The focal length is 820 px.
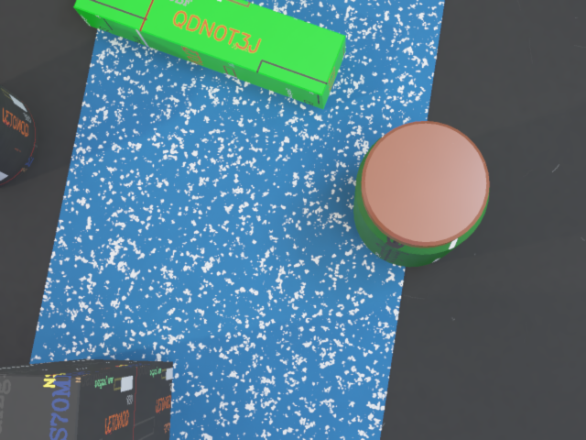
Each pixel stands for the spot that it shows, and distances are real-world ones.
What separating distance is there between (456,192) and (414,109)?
139 millimetres

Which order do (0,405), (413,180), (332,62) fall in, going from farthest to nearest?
(332,62) → (413,180) → (0,405)

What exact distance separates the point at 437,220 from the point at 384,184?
36mm

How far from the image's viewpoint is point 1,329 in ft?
1.904

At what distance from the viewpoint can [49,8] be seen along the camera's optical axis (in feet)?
2.006

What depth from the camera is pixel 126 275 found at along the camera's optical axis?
579 millimetres

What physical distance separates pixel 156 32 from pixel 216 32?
42 mm

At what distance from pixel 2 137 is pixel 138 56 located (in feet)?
0.396

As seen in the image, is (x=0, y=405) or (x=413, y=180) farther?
(x=413, y=180)

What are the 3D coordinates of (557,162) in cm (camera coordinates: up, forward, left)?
(4.0, 57.3, -18.4)

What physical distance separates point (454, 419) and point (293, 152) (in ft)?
0.701

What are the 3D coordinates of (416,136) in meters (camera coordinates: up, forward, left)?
(0.047, 0.465, -0.070)

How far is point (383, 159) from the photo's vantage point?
46.5cm

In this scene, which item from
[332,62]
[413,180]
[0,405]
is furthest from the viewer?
[332,62]

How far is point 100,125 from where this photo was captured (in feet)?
1.954

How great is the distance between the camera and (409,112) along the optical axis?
58.3cm

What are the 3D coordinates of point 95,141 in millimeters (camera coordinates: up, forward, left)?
(56, 594, 142)

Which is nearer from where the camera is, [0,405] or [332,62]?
[0,405]

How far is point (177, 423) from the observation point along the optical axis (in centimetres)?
56.3

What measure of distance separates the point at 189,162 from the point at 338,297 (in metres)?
0.142

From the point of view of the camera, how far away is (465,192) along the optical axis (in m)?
0.459

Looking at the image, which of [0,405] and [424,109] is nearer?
[0,405]

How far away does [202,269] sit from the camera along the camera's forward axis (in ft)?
1.892
